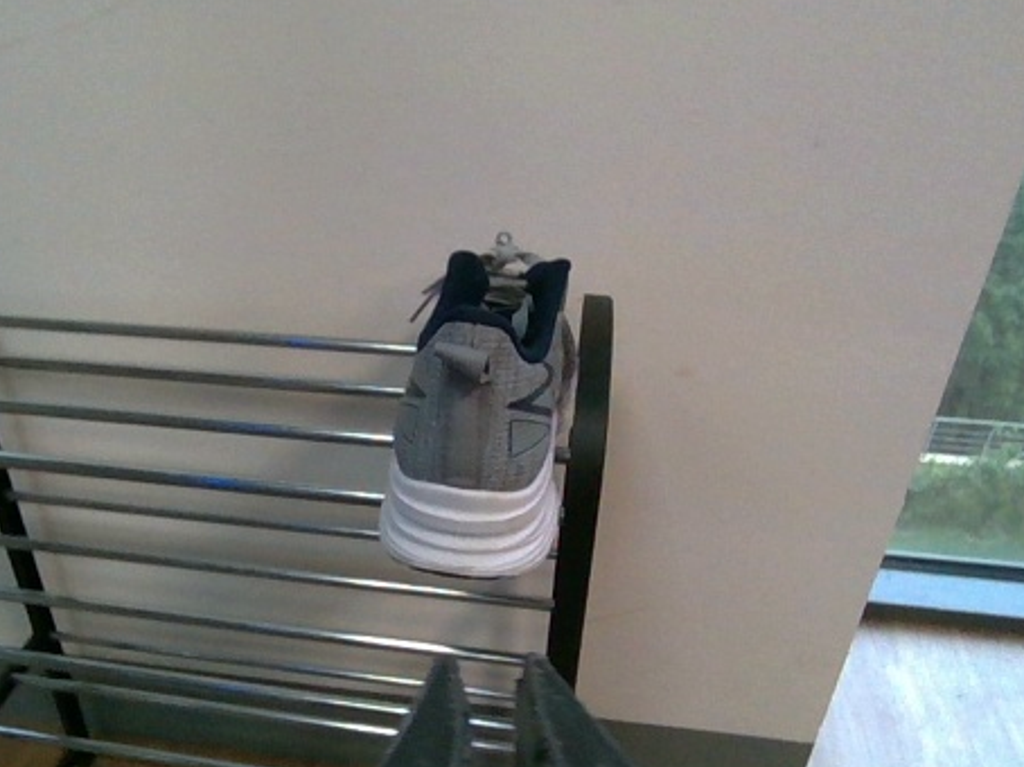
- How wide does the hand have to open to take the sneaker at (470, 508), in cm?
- 7.0 cm
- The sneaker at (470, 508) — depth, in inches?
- 14.6 in
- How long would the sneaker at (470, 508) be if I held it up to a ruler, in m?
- 0.141 m
